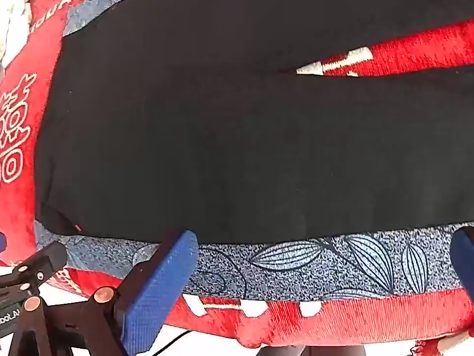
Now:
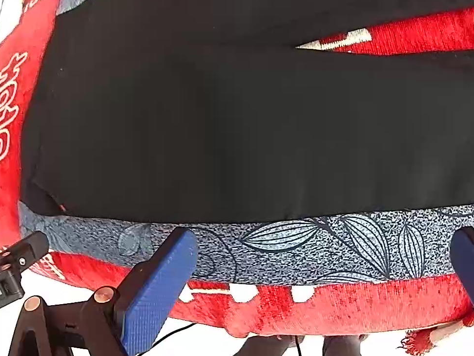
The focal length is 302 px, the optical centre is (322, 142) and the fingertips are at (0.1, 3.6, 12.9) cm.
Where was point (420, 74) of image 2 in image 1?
[421, 93]
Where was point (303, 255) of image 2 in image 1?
[309, 274]
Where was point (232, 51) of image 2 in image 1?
[234, 76]
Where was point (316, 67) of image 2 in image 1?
[317, 92]
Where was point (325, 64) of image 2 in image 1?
[326, 88]
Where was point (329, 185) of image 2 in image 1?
[331, 207]
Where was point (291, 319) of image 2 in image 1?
[300, 331]
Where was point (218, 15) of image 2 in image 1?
[220, 38]
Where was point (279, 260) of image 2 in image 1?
[286, 278]
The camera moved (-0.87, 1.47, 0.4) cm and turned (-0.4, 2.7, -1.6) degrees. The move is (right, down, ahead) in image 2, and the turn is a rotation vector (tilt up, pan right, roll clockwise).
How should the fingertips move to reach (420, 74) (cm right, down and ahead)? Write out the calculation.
In image 1: (421, 93)
Lens distortion: too large to triangulate
Estimated depth ≈ 20.7 cm
Right of the camera ≈ 7.1 cm
Down from the camera ≈ -5.0 cm
From the fingertips = (right, down, depth) - fingertips = (7.1, -5.0, 20.7) - (0.1, 3.6, 12.9) = (7.0, -8.6, 7.8) cm
Between the fingers? no
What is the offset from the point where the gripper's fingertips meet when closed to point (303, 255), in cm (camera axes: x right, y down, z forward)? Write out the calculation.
In image 1: (309, 274)
Lens distortion: too large to triangulate
Estimated depth ≈ 21.0 cm
Right of the camera ≈ -1.4 cm
Down from the camera ≈ 8.3 cm
From the fingertips = (right, down, depth) - fingertips = (-1.4, 8.3, 21.0) - (0.1, 3.6, 12.9) = (-1.5, 4.7, 8.1) cm
Between the fingers? no
